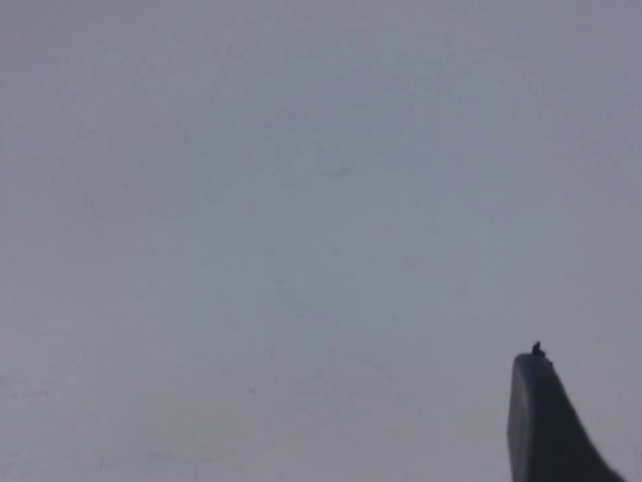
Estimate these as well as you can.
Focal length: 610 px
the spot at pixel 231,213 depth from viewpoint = 62.6 cm.
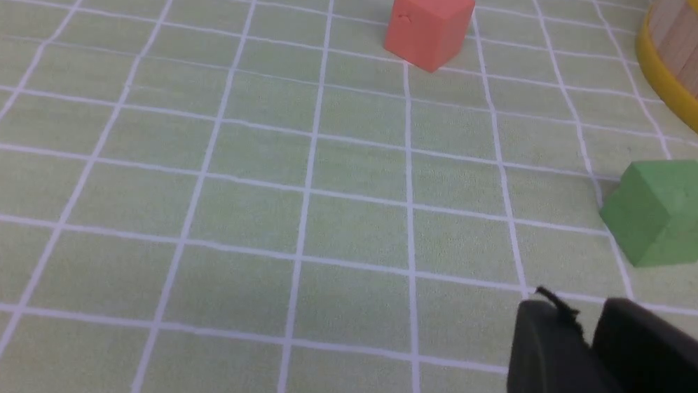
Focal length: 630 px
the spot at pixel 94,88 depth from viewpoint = 31.2 cm.
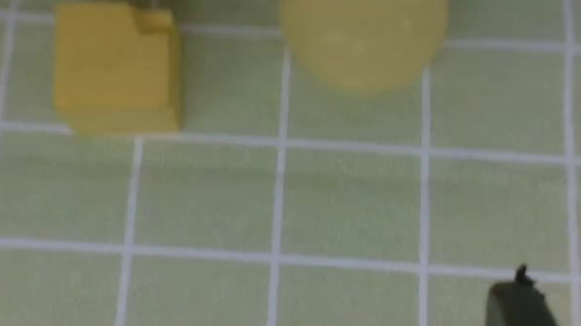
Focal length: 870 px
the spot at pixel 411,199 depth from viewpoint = 29.1 cm.
